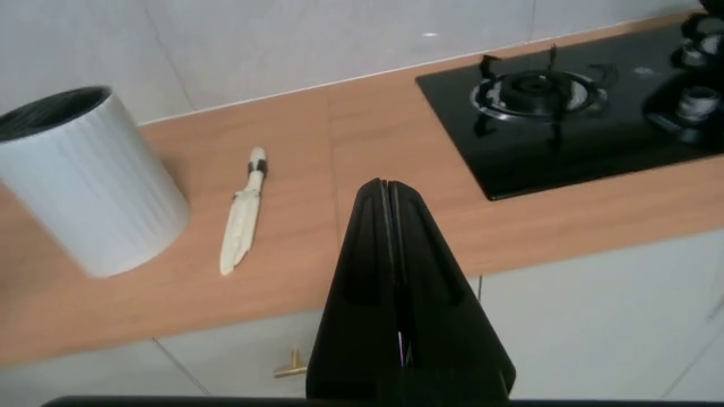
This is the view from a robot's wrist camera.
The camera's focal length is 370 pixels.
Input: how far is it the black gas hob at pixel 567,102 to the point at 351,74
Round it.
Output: 43 cm
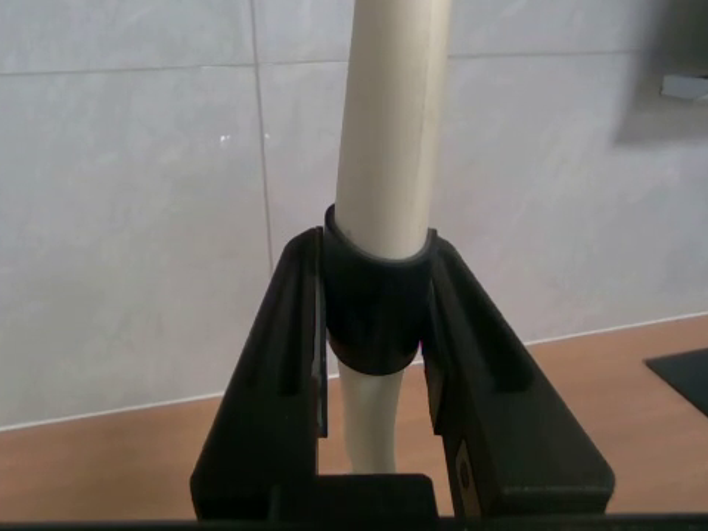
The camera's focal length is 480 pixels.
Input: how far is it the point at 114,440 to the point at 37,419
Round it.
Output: 11 cm
